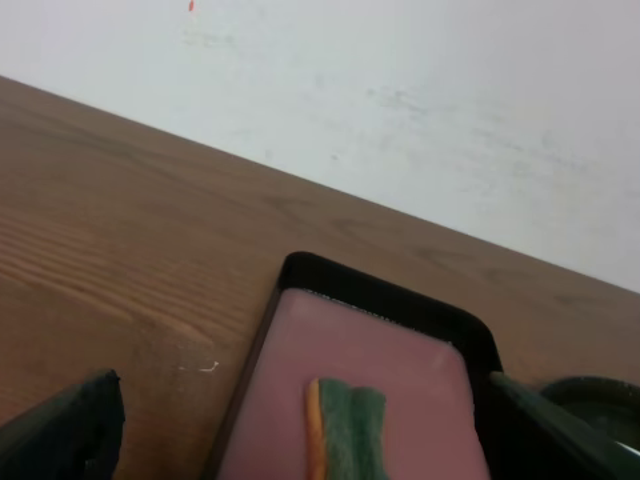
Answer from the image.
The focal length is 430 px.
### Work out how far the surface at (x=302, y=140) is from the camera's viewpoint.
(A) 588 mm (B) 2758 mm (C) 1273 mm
(A)

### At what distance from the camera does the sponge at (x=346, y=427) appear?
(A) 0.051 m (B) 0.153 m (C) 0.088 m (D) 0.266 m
(D)

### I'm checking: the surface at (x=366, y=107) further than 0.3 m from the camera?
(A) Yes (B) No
(A)

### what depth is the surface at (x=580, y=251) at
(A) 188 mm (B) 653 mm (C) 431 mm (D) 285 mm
(B)

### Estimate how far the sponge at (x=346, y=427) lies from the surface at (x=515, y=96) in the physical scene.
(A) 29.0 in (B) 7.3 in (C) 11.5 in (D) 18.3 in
(D)

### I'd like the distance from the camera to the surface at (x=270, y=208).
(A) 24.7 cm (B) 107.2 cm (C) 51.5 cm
(C)

